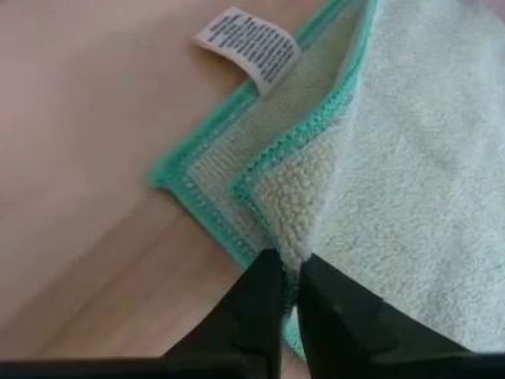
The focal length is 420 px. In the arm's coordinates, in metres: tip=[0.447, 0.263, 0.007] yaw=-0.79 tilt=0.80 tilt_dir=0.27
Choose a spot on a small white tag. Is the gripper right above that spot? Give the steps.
Small white tag: at (241, 37)
Where the gripper would land: (278, 272)
Offset right in the image: about -0.015 m
Offset up in the image: about 0.071 m
Image right, in the arm's axes = (cos(yaw), sin(yaw)) = (cos(-0.79), sin(-0.79)) = (0.704, -0.710)
Image up, in the arm's axes = (-sin(yaw), cos(yaw)) = (0.710, 0.704)
Move = offset right * image right + offset up * image up = -0.015 * (0.704, -0.710) + 0.071 * (0.710, 0.704) = (0.040, 0.061) m
New position = tip + move = (0.447, 0.263) + (0.040, 0.061) = (0.487, 0.324) m
Distance to move = sqrt(0.040^2 + 0.061^2) = 0.073 m
Lined up (within 0.02 m)? 0.073 >= 0.02, so no
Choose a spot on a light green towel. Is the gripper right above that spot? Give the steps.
Light green towel: at (416, 165)
Where the gripper would land: (278, 272)
Offset right in the image: about 0.061 m
Offset up in the image: about 0.044 m
Image right, in the arm's axes = (cos(yaw), sin(yaw)) = (cos(-0.79), sin(-0.79)) = (0.704, -0.710)
Image up, in the arm's axes = (-sin(yaw), cos(yaw)) = (0.710, 0.704)
Move = offset right * image right + offset up * image up = 0.061 * (0.704, -0.710) + 0.044 * (0.710, 0.704) = (0.074, -0.012) m
New position = tip + move = (0.447, 0.263) + (0.074, -0.012) = (0.521, 0.251) m
Distance to move = sqrt(0.074^2 + (-0.012)^2) = 0.075 m
Lined up (within 0.02 m)? 0.075 >= 0.02, so no
